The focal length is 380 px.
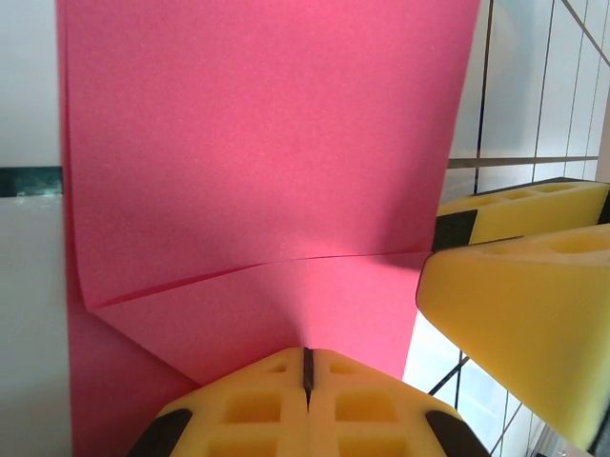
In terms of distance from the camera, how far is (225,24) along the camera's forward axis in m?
0.068

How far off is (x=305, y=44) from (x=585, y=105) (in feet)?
1.236

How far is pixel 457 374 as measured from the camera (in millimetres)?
187

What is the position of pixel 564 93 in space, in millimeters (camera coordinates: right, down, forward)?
(194, -102, 276)

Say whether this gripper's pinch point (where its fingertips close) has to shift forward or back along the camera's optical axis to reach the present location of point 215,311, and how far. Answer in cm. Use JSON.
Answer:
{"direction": "back", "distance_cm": 1.8}

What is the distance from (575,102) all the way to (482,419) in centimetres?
26.0

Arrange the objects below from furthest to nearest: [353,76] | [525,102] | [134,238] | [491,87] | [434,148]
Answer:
[525,102] → [491,87] → [434,148] → [353,76] → [134,238]

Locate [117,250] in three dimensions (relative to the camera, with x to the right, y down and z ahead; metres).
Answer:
(-0.030, 0.003, 0.061)

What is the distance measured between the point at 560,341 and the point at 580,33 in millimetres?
325

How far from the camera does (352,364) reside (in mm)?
81

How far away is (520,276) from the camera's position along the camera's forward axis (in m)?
0.072

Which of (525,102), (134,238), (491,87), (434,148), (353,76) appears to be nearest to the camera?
(134,238)

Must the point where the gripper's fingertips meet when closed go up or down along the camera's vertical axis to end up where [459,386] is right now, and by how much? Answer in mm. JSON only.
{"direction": "down", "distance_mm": 46}

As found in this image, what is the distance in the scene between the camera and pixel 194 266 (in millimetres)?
72

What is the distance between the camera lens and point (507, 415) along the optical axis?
280 millimetres

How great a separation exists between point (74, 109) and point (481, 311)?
0.268 feet

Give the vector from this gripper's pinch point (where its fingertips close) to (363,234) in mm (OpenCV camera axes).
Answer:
(15, -33, 11)

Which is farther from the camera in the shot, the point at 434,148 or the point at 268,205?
the point at 434,148

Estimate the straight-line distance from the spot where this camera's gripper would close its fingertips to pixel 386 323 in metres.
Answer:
0.038

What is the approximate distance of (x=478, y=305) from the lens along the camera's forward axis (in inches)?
3.09

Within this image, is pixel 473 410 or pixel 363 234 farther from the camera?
pixel 473 410

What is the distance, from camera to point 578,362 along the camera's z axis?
65 mm

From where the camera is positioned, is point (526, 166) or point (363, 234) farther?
point (526, 166)

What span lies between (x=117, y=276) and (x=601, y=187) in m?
0.132

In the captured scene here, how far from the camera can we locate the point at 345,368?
0.079 m

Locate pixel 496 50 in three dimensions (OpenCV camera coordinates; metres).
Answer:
(0.086, -0.080, 0.167)

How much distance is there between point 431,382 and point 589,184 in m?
0.099
